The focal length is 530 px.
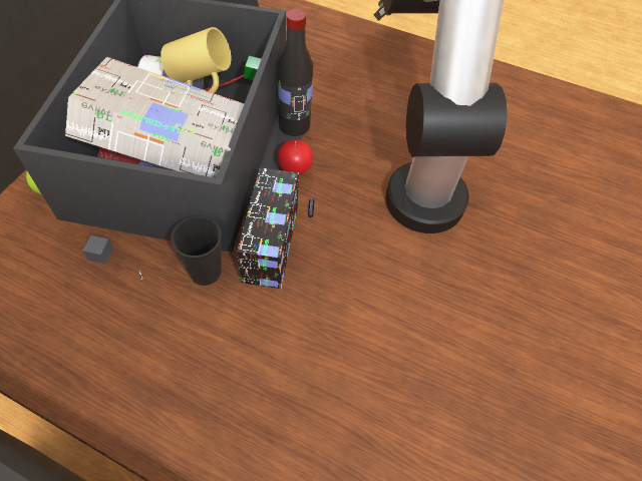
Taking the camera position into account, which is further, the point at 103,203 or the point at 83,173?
the point at 103,203

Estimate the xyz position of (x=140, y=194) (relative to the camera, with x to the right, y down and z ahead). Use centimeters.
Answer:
(-26.1, -6.6, 75.3)

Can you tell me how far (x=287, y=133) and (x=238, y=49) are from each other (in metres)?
0.19

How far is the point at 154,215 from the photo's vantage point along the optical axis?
79.3 centimetres

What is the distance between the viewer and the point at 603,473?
69.0cm

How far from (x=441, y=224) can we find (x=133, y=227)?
494mm

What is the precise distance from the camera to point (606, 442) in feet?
2.34

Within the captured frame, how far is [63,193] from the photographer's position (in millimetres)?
788

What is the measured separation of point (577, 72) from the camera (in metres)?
2.20

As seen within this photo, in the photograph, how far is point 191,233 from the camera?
2.540ft

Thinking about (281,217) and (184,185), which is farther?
(281,217)

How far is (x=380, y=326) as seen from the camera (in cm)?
78.5

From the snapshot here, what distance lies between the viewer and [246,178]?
33.32 inches

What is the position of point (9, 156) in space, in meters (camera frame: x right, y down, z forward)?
(-0.723, -0.194, 1.193)

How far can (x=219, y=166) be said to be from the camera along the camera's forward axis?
2.458ft

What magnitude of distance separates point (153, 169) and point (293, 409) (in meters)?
0.37

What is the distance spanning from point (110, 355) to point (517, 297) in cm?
60.8

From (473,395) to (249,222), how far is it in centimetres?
39.4

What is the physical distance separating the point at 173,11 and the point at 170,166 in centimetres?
37.0

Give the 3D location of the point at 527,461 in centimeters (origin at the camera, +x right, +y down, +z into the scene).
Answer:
(26.3, 28.3, 69.2)
